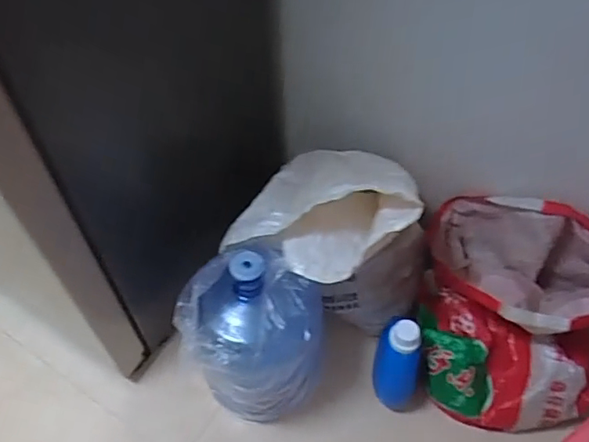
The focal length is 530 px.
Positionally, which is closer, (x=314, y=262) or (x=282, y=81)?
(x=282, y=81)

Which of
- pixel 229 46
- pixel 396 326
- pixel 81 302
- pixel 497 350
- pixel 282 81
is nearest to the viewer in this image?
pixel 229 46

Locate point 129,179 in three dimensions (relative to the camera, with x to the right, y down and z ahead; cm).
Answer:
(-34.5, -8.8, 108.5)

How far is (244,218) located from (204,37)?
41.5 cm

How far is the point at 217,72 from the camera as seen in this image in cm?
80.2

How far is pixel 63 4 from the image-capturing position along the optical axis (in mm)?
719

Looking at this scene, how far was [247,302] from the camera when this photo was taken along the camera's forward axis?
940 millimetres

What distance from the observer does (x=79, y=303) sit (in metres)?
0.95

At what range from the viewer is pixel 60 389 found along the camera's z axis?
1296mm

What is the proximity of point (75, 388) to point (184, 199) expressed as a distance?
57.6 centimetres

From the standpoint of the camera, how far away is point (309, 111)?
0.92 meters

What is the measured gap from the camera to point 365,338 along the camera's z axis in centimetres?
131.6

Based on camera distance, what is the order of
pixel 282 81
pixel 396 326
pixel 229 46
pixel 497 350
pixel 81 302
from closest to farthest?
pixel 229 46, pixel 282 81, pixel 81 302, pixel 396 326, pixel 497 350

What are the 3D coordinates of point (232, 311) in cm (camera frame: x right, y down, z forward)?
(-11.4, 16.5, 95.3)

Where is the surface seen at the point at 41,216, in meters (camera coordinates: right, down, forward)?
(-0.383, -0.007, 0.778)

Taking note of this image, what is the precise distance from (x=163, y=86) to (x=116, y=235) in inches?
18.15

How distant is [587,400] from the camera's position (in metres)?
1.12

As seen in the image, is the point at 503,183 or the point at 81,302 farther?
the point at 503,183

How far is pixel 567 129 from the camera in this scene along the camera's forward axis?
0.94m

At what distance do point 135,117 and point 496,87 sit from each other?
2.006ft

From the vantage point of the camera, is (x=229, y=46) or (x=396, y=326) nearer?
(x=229, y=46)

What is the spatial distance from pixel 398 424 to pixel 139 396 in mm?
625

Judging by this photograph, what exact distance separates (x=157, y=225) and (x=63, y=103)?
35.1 centimetres
